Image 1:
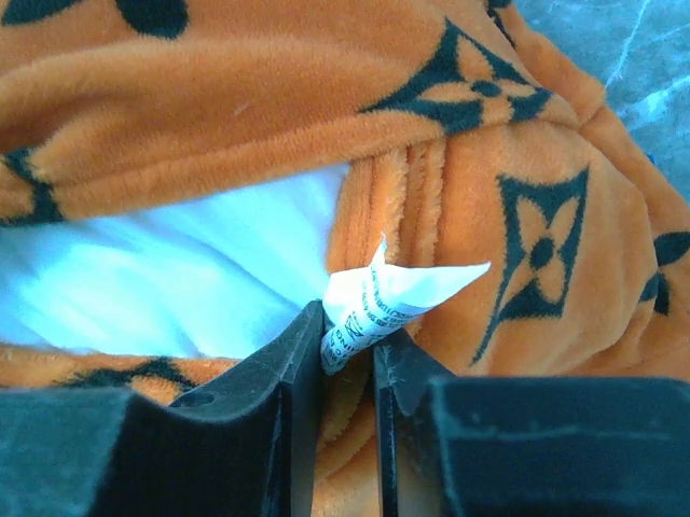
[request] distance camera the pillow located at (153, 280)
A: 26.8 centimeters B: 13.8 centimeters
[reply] B
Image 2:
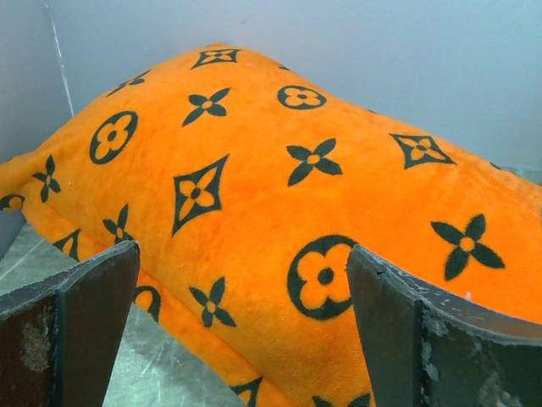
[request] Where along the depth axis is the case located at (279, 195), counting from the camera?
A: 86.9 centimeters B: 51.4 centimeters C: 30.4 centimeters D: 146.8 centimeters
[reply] C
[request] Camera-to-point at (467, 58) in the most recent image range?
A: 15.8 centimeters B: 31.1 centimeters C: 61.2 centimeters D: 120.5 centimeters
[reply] C
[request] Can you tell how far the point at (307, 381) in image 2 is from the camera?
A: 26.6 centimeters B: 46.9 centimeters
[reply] A
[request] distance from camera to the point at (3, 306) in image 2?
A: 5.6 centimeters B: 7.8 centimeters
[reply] B
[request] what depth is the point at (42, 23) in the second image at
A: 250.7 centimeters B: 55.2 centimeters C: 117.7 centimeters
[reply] B
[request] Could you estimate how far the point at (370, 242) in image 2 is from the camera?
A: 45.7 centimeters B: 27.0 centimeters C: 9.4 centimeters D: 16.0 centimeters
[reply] B
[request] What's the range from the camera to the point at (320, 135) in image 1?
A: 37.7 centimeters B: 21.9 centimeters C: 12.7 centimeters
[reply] C
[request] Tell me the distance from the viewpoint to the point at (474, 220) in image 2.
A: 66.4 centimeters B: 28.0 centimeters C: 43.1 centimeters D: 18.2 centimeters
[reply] B
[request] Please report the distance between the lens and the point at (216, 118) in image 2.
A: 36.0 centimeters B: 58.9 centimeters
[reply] A
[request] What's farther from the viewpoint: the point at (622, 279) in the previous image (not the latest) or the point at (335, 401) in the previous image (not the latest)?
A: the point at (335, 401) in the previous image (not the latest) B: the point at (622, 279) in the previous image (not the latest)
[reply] B
